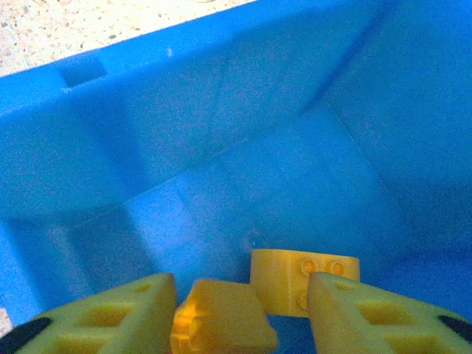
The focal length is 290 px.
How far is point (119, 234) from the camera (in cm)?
17.0
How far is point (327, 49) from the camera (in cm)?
14.1
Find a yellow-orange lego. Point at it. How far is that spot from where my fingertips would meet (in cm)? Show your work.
Where the fingertips would meet: pixel (241, 287), depth: about 9.3 cm
Yellow-orange lego: pixel (281, 272), depth: about 14.4 cm
Ahead = object depth - fingertip depth = 14.4 - 9.3 = 5.1 cm
Right of the fingertips: about 2.1 cm
Down from the fingertips: about 1.2 cm
Total distance = sqrt(ahead^2 + right^2 + down^2) = sqrt(5.1^2 + 2.1^2 + 1.2^2) = 5.6 cm
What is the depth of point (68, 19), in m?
0.207
